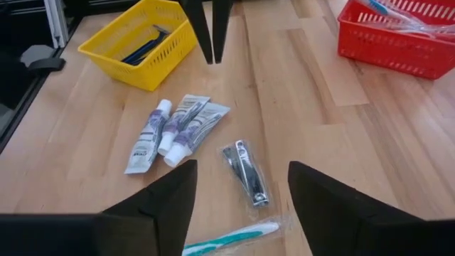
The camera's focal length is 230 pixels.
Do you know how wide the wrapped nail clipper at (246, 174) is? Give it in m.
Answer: 0.021 m.
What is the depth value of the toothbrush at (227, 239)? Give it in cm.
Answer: 19.8 cm.
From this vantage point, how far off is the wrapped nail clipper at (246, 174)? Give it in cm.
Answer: 23.6 cm.
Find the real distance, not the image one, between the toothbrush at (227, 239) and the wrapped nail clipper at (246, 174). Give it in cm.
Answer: 6.4 cm.
